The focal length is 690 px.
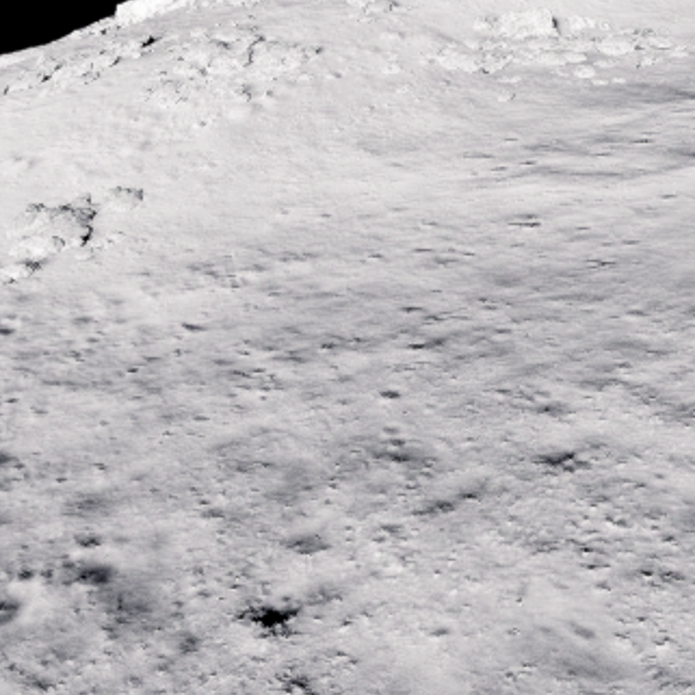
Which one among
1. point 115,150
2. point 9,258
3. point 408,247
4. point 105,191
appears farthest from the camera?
point 115,150

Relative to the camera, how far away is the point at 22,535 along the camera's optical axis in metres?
12.2

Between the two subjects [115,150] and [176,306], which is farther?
[115,150]

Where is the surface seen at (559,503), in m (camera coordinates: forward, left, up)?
(9.12, -2.83, -2.01)

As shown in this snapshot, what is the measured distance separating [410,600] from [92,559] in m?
4.98

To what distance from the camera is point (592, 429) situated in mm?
10078

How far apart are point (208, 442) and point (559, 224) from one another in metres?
9.54

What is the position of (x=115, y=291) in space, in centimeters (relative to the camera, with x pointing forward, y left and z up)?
(2040, 624, 171)

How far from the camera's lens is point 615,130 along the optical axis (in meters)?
21.1

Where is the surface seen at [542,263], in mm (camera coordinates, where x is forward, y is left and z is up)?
(14923, -4394, 1906)

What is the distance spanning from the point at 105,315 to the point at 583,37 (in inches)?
887

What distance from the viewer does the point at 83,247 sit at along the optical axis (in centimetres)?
2325

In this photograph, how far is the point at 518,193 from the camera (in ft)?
61.5

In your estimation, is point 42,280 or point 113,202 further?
point 113,202

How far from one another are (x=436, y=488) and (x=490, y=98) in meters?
20.0

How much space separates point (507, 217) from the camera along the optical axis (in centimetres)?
1756

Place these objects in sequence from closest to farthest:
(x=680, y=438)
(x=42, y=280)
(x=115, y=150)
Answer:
(x=680, y=438) < (x=42, y=280) < (x=115, y=150)

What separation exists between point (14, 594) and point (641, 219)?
45.2ft

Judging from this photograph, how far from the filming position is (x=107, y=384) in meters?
16.0

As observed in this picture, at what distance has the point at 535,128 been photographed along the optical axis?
22.9 m

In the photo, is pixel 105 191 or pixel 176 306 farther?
pixel 105 191

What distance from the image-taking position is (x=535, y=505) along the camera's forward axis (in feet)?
30.2

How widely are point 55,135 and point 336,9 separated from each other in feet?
50.0
